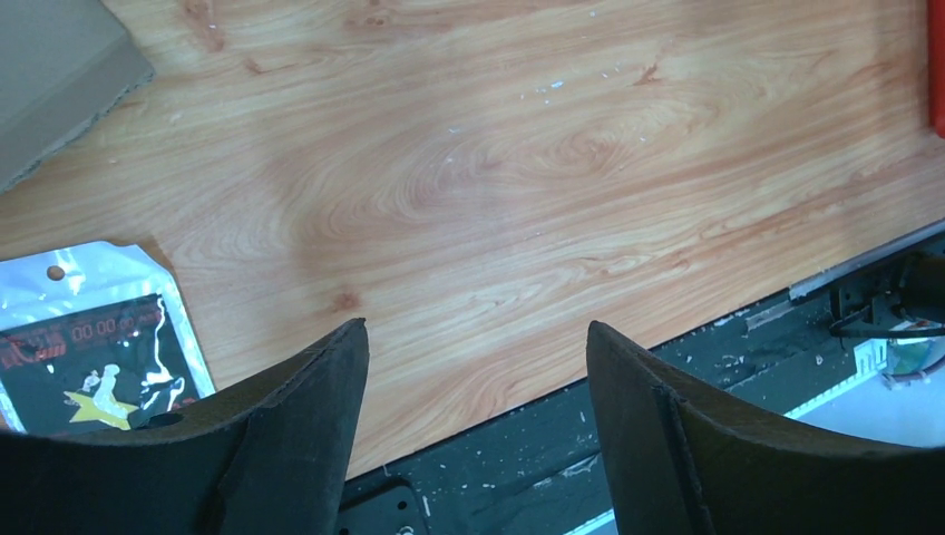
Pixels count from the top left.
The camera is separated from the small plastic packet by 25.5 cm.
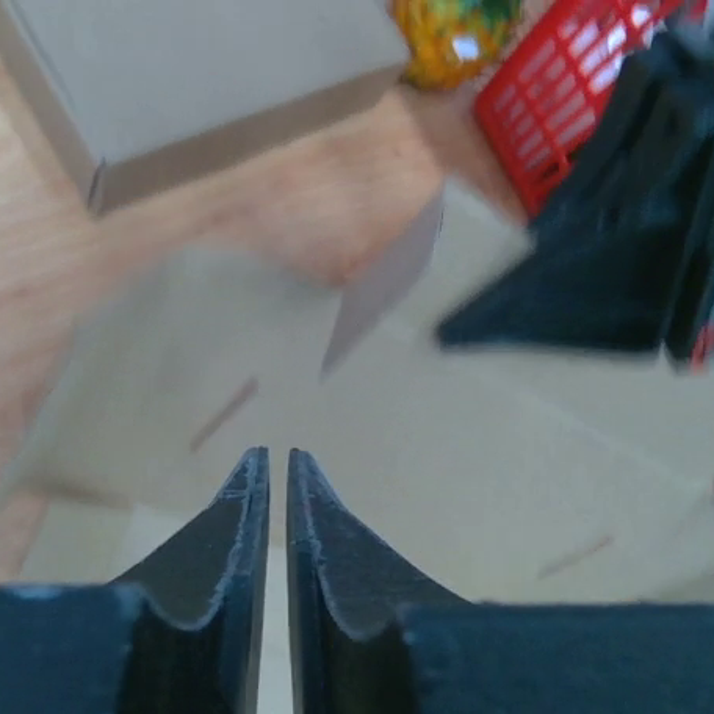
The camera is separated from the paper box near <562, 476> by 34.8 cm.
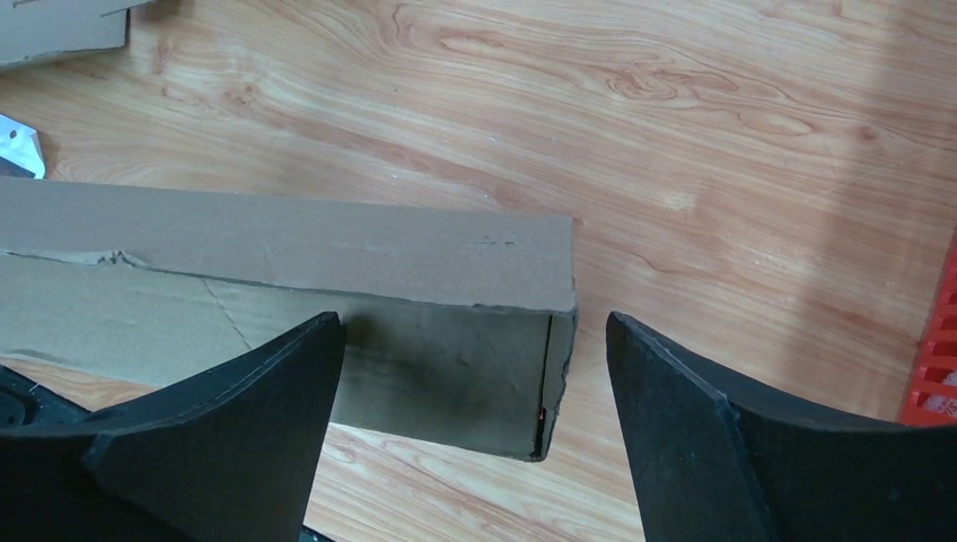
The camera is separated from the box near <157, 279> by 14.5 cm.
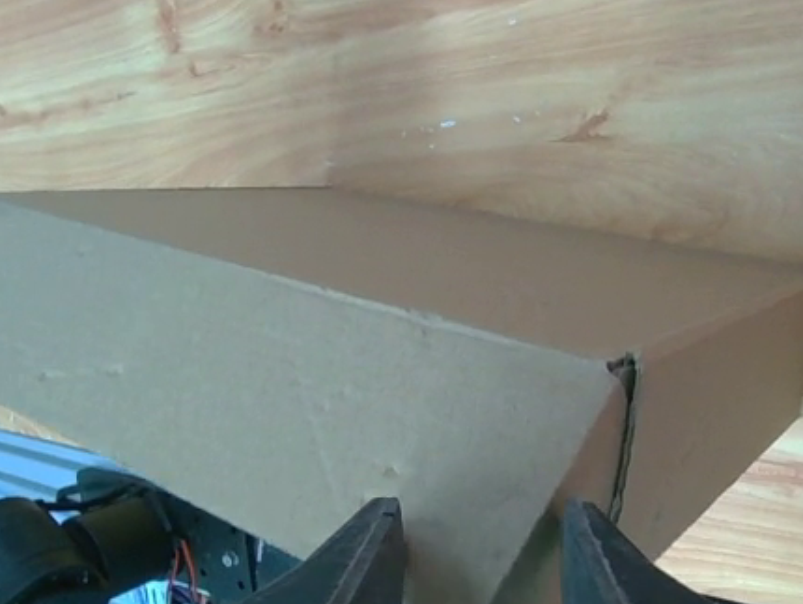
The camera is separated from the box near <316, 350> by 18.5 cm.
